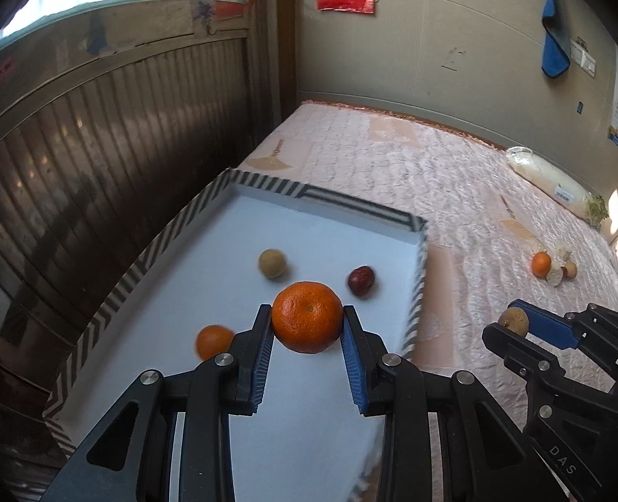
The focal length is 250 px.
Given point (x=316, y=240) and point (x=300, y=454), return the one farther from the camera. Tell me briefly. Point (x=316, y=240), I'd say.
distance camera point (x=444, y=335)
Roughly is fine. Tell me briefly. I'd estimate 18 cm.
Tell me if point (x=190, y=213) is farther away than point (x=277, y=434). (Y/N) Y
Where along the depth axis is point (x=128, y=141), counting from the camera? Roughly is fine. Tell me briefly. Depth: 25 cm.
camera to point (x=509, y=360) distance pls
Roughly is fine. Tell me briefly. Maybe 9 cm.
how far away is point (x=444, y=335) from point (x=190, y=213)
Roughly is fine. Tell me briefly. Around 26 cm.
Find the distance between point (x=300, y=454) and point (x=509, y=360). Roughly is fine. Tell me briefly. About 14 cm apart.
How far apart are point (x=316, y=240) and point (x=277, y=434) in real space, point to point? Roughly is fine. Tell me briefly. approx 18 cm
